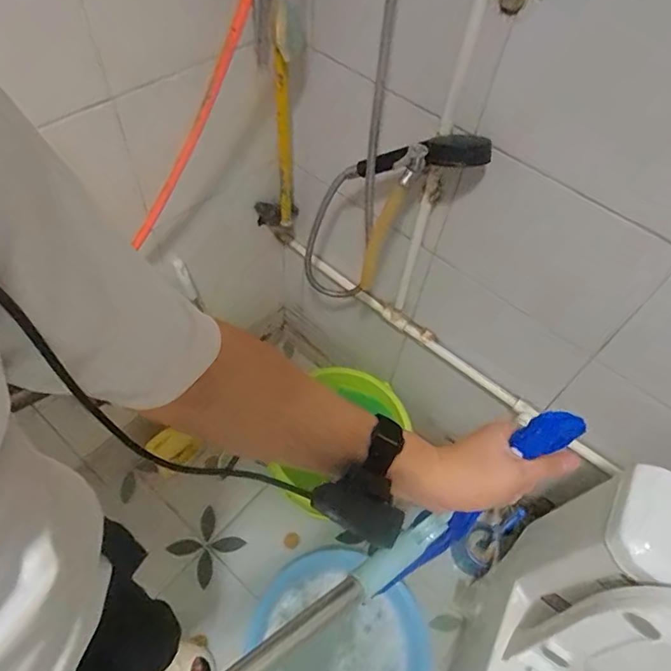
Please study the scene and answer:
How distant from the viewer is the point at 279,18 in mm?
752

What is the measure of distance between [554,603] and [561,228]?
0.621m

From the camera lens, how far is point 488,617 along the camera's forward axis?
3.781ft

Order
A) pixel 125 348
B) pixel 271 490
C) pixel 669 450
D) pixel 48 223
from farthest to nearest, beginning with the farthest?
pixel 271 490
pixel 669 450
pixel 125 348
pixel 48 223

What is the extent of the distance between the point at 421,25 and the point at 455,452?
0.939 meters

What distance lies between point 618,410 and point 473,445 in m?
0.552

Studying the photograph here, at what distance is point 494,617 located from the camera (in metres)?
1.149

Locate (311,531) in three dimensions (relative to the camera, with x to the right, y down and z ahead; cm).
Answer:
(-6.1, 50.2, 127.1)

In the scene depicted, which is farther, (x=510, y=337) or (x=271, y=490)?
(x=271, y=490)

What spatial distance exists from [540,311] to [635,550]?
1.254 ft

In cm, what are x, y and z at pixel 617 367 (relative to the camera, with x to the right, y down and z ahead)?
(45.2, 5.2, 77.7)

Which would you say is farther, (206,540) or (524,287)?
(206,540)

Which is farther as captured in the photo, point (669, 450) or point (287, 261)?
point (287, 261)

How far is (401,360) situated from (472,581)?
22.86 inches

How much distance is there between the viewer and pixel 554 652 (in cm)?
71.5

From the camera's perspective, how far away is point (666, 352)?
0.698 m

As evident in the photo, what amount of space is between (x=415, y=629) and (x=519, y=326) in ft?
2.324

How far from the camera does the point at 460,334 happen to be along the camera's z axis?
1007 millimetres

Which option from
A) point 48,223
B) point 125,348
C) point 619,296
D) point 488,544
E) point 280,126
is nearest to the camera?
point 48,223

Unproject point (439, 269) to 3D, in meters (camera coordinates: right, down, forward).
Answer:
(0.199, -0.125, 0.936)

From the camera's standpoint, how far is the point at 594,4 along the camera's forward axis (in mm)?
580

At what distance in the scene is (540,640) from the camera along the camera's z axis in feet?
2.383

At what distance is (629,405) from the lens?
31.68 inches
